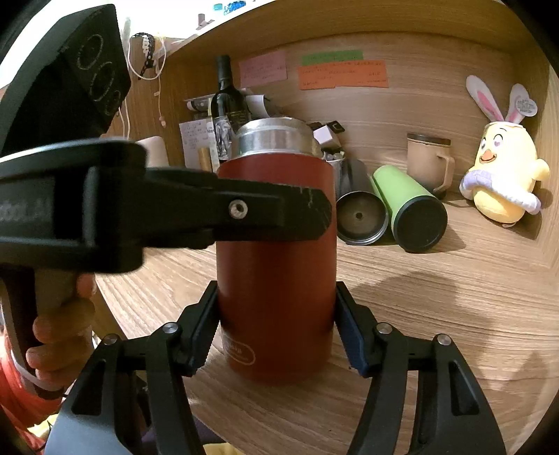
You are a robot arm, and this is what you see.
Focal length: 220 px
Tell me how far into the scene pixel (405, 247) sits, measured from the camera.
0.202 m
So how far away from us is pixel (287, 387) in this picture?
0.104 m
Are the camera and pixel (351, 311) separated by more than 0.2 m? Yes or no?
no
